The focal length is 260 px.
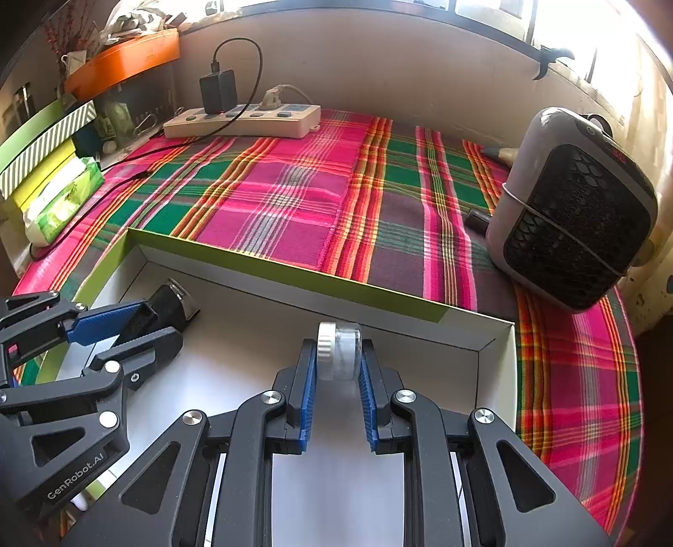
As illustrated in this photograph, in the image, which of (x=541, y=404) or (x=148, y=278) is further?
(x=148, y=278)

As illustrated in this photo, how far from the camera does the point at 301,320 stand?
0.458 feet

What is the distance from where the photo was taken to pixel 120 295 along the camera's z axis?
138mm

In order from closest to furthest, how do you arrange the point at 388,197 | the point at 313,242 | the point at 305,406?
1. the point at 305,406
2. the point at 313,242
3. the point at 388,197

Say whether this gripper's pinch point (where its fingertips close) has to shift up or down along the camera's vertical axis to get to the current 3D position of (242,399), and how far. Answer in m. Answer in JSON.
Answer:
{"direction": "down", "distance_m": 0.022}

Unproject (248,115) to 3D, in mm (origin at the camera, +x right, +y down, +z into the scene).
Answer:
(-116, -225, 283)

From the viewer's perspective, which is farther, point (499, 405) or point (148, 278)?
point (148, 278)

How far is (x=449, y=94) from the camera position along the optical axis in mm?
304

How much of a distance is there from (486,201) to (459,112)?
0.715 feet

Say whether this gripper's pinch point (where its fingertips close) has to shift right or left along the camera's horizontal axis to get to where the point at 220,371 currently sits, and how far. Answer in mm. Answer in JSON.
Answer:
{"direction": "left", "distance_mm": 61}

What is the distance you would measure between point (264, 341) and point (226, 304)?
1.35 inches

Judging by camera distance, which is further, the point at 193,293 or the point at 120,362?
the point at 193,293

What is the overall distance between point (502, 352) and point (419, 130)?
1.155 feet

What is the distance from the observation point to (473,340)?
0.124m

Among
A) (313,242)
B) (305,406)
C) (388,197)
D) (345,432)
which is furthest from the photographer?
(388,197)

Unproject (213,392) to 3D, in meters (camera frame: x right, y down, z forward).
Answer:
(-0.062, 0.056, 0.113)

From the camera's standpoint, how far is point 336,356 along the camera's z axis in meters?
0.104

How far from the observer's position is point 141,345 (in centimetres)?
9.6

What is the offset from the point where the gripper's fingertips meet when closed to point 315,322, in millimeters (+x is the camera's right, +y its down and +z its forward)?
(-11, -15, 10)

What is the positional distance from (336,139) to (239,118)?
0.443 ft

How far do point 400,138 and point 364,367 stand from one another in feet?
1.028

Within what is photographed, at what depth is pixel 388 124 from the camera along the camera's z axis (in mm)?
332

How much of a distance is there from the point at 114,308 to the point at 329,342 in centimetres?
11.9

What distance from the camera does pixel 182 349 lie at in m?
0.125

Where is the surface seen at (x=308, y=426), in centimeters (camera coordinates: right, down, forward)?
(-0.9, 4.8, 7.7)

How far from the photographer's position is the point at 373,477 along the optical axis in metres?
0.094

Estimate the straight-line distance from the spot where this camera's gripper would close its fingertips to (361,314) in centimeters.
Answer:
2.3
